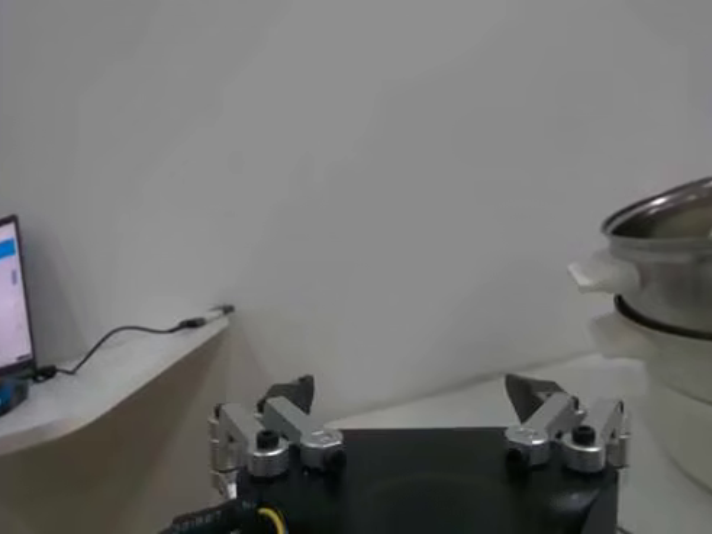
1. how far away is the surface at [445, 93] from the surface at [393, 84]
[cm]
7.5
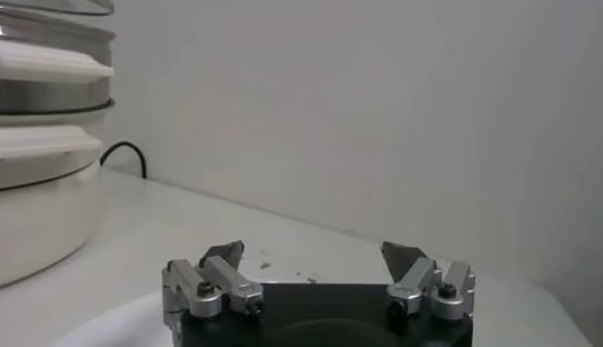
2. how far away is the surface at [26, 80] from the surface at [333, 67]
[cm]
35.0
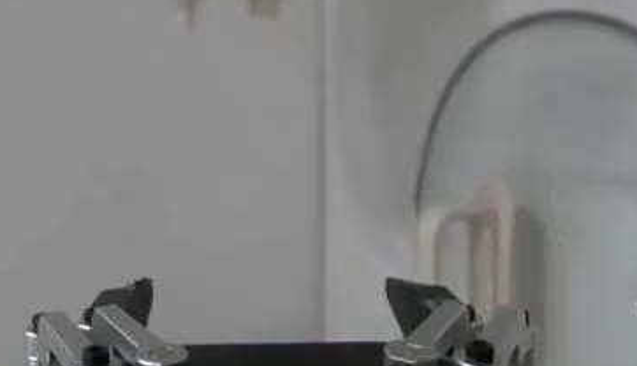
3. how far away is the surface at [222, 32] from the surface at [402, 250]
[cm]
34.7
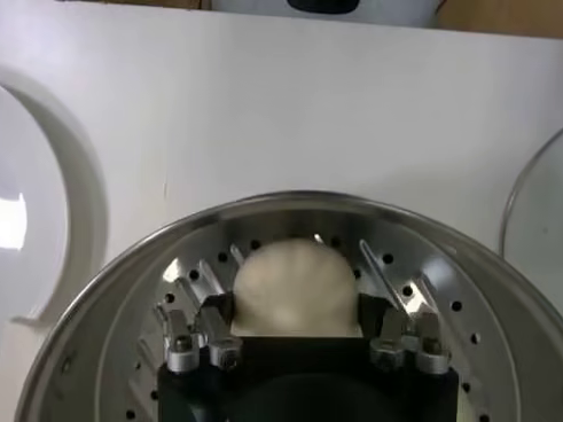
4. how far away is the surface at [530, 116] from the cream baozi at [291, 284]
[cm]
32.4
